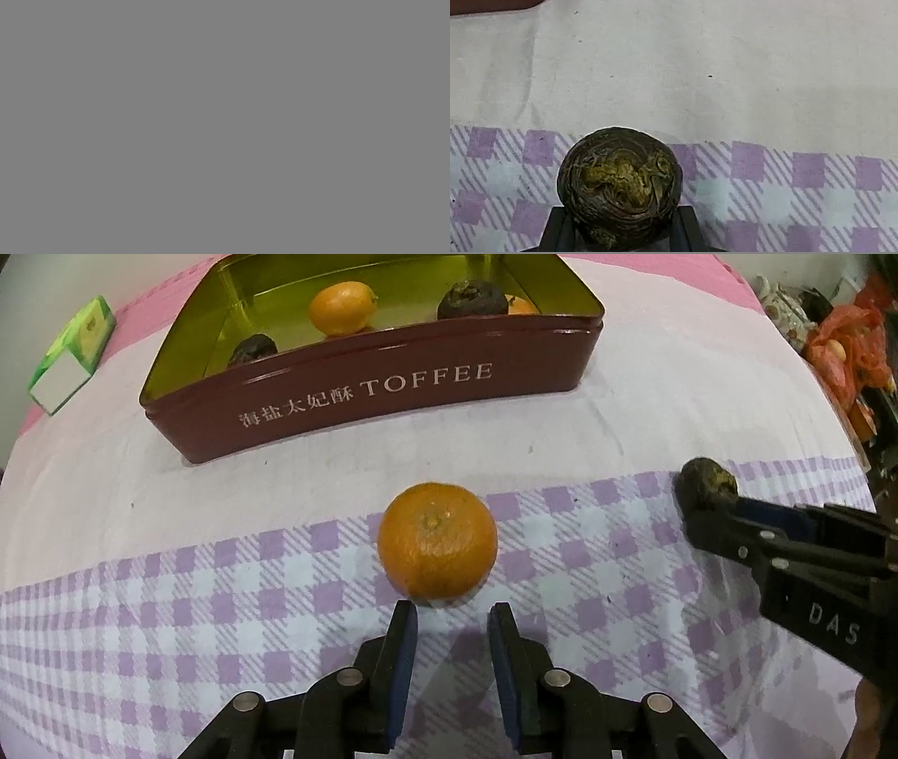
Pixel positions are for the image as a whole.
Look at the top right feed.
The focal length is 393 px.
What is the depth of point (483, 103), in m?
0.153
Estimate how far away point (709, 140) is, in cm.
13.6
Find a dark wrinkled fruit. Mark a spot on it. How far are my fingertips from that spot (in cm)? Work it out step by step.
Where the fingertips would meet: at (624, 229), depth ≈ 12.9 cm
Dark wrinkled fruit: at (621, 191), depth ≈ 11.0 cm
Forward = object depth − fingertip depth = 11.0 − 12.9 = -1.9 cm
Right of the fingertips ≈ -0.1 cm
Down from the fingertips ≈ -1.7 cm
Straight-line distance = √(forward² + right² + down²) = √((-1.9)² + (-0.1)² + (-1.7)²) = 2.6 cm
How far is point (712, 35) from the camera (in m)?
0.151
